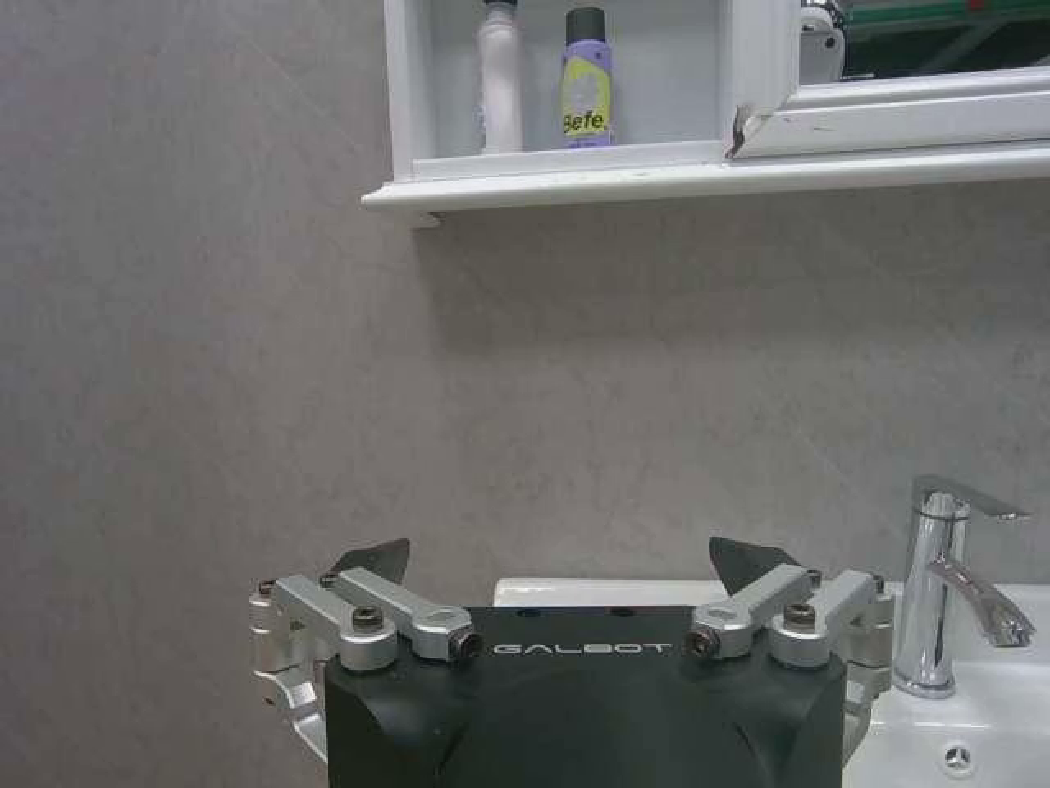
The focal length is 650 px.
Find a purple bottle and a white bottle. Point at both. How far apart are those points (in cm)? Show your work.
Purple bottle: pixel (588, 56), depth ≈ 53.9 cm
White bottle: pixel (497, 36), depth ≈ 55.5 cm
Difference across the image ≈ 8.1 cm
Depth difference = 55.5 − 53.9 = 1.6 cm
Total distance = √(difference across the image² + depth difference²) = √(8.1² + 1.6²) = 8.3 cm
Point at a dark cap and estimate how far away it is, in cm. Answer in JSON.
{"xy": [584, 23], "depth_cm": 54.2}
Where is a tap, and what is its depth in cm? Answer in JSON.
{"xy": [942, 504], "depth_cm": 52.7}
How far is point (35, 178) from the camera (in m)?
0.70
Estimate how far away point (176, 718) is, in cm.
77.3
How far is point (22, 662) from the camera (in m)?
0.79
